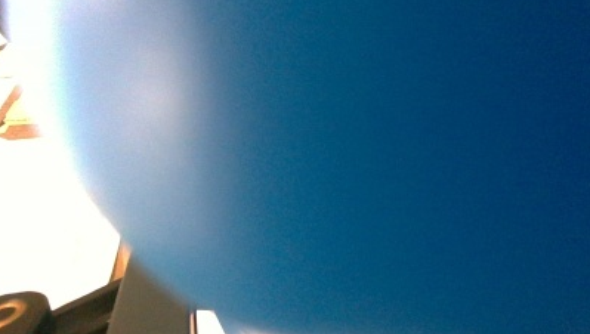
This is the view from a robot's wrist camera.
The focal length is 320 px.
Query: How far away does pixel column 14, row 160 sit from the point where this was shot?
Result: I'd say 0.380 m.
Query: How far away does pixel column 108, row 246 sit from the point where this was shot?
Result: I'd say 0.342 m.
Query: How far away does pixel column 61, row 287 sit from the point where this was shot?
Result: I'd say 0.296 m.
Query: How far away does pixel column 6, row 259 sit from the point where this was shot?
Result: I'd say 0.287 m.
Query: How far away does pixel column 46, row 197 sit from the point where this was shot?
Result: I'd say 0.348 m.
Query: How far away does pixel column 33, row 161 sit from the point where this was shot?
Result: I'd say 0.387 m.
